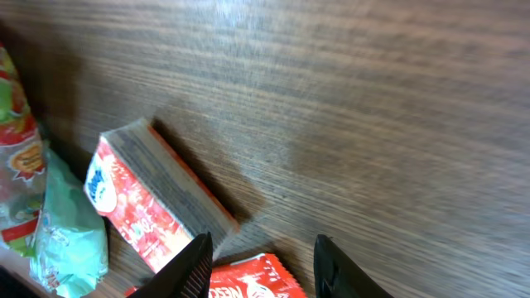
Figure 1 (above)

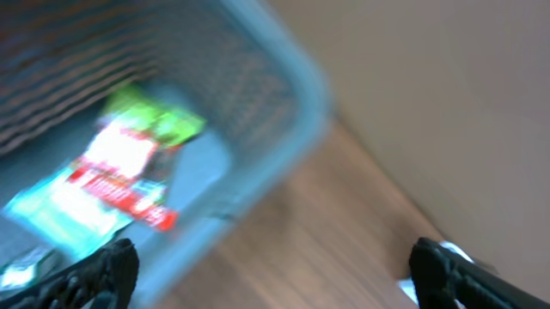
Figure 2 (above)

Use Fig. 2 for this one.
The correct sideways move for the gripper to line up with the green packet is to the left.
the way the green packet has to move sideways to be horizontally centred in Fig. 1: right.
